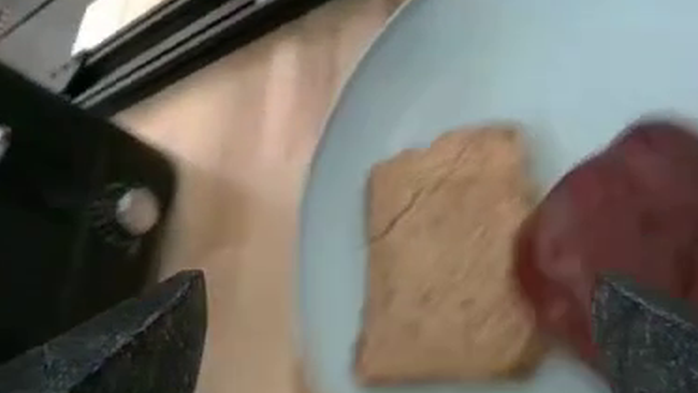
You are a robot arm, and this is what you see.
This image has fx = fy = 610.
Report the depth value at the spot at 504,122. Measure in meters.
0.263 m.
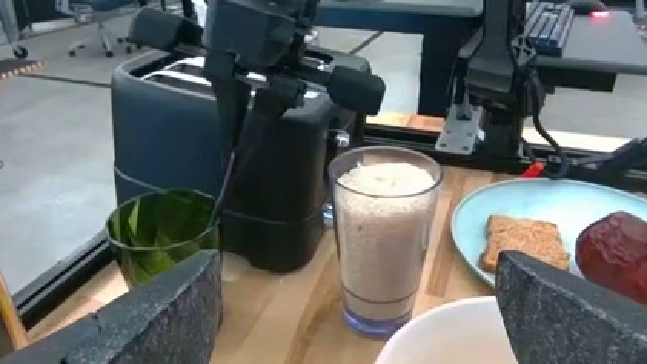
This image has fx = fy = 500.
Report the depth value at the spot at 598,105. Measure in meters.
3.387 m.
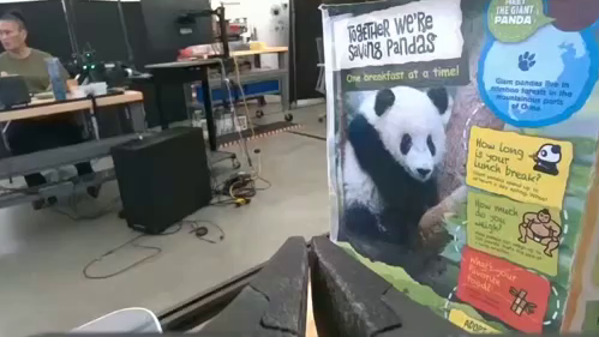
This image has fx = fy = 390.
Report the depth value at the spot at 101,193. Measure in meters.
3.315 m.
